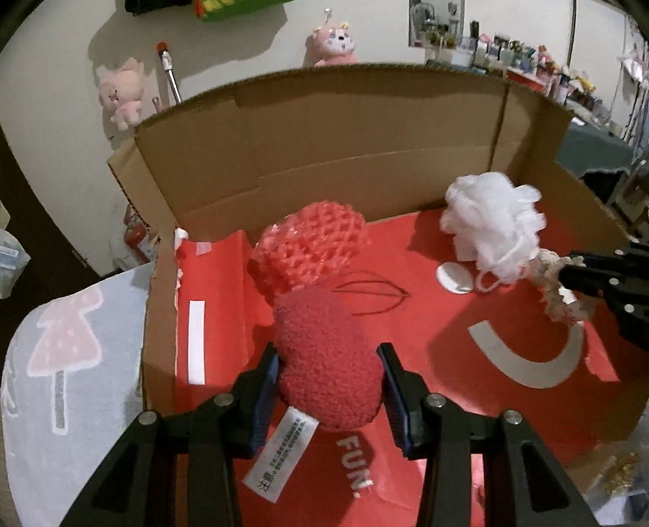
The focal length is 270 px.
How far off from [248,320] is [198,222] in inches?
3.31

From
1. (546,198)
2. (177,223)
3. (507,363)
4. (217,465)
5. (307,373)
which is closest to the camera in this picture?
(217,465)

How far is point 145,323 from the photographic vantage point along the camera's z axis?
4.33 inches

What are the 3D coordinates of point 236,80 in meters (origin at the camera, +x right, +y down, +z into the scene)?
(-0.314, -0.659, 0.753)

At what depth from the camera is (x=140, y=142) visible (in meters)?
0.125

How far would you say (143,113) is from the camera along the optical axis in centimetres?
68.7

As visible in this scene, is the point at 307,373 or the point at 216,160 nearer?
the point at 307,373

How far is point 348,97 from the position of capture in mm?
147

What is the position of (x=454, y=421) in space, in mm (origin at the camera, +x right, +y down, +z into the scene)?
(38, 45, 60)

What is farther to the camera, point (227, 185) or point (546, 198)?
point (546, 198)

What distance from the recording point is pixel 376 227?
23.0 centimetres

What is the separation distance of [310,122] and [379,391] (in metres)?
0.155

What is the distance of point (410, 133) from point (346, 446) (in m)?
0.214

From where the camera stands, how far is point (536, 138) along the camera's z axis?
0.191m

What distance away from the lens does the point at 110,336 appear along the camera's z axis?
17.8cm

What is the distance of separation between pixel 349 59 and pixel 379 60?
0.607 ft

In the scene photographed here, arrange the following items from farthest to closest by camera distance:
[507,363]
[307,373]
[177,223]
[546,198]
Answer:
[546,198] → [177,223] → [507,363] → [307,373]

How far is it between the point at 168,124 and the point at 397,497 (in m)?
0.254

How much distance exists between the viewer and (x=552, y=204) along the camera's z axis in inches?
7.91

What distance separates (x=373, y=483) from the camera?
0.110 m

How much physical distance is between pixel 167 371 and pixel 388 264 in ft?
0.554

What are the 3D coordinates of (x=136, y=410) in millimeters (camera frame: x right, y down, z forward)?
(-142, 106, 140)

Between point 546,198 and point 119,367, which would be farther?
point 546,198
